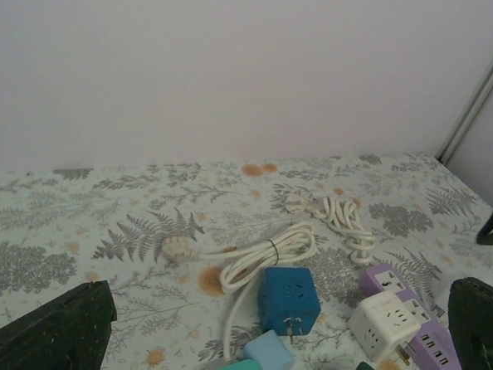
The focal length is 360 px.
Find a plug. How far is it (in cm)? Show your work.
Location: (383, 324)
Endpoints: (357, 341), (404, 306)
Size in pixels = sqrt((404 - 357)^2 + (341 - 306)^2) = 59 px
True size: about 7.2 cm
Distance = focal length * true size / size in pixels = 360 * 7.2 / 59 = 43.9 cm
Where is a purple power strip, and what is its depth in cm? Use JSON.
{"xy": [429, 348], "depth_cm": 43.2}
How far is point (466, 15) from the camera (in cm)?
68.9
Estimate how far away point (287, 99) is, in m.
0.66
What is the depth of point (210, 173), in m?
0.66
